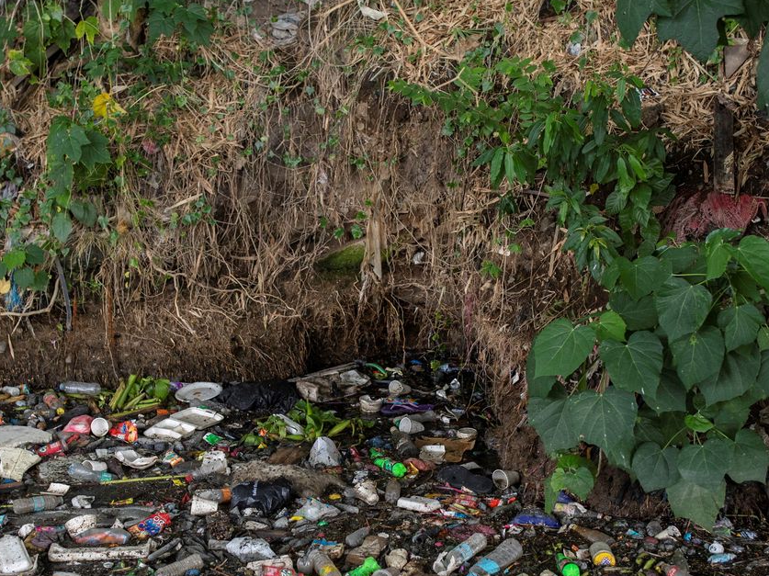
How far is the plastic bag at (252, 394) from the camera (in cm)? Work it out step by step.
Opposite edges: (216, 400), (299, 395)
True span ≈ 33.1 cm
Span in pixels = √((299 − 216)² + (400 − 395)²) = 83 px
Focal length ≈ 1030 px
Distance from the camera = focal length × true span / span in pixels = 1030 × 33.1 / 83 = 410.8 cm
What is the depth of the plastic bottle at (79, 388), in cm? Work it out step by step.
Opposite edges: (58, 387), (101, 389)
True span ≈ 17.7 cm
Span in pixels = √((101 − 58)² + (389 − 387)²) = 43 px
Distance from the camera = focal length × true span / span in pixels = 1030 × 17.7 / 43 = 424.0 cm
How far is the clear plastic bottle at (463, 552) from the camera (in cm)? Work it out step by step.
Opposite edges: (433, 571), (486, 538)
True span ≈ 18.3 cm
Span in pixels = √((486 − 433)² + (571 − 538)²) = 62 px
Distance from the camera = focal length × true span / span in pixels = 1030 × 18.3 / 62 = 304.0 cm
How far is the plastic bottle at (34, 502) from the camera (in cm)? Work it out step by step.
Opposite edges: (11, 507), (63, 498)
True span ≈ 17.0 cm
Span in pixels = √((63 − 11)² + (507 − 498)²) = 53 px
Distance from the camera = focal length × true span / span in pixels = 1030 × 17.0 / 53 = 330.4 cm
